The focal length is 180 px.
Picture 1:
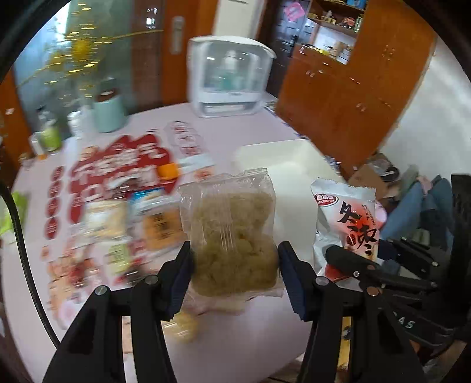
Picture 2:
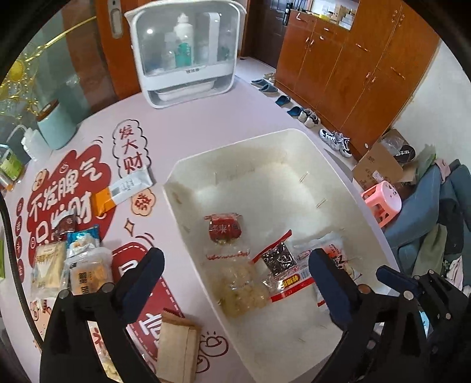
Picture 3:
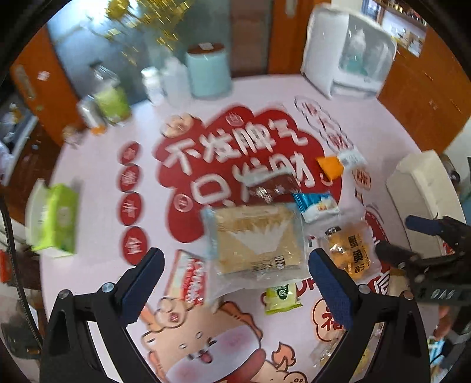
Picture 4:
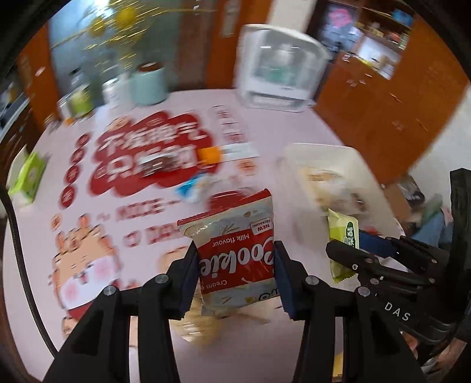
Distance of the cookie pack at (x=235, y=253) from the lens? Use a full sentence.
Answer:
From the lens, the cookie pack at (x=235, y=253) is about 4.3 in away.
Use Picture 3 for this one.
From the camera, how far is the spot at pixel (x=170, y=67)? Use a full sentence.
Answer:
The spot at pixel (x=170, y=67) appears at a camera distance of 11.8 in.
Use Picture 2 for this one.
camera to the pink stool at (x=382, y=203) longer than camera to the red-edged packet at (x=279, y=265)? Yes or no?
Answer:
Yes.
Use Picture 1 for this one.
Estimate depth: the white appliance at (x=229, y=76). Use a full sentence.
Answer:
Seen from the camera, the white appliance at (x=229, y=76) lies at a depth of 20.2 in.
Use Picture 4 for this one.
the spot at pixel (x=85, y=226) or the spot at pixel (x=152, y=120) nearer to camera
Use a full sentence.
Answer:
Between the spot at pixel (x=85, y=226) and the spot at pixel (x=152, y=120), the one more in the foreground is the spot at pixel (x=85, y=226).
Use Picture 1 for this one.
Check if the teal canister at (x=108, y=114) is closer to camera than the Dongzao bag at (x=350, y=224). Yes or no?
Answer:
No.
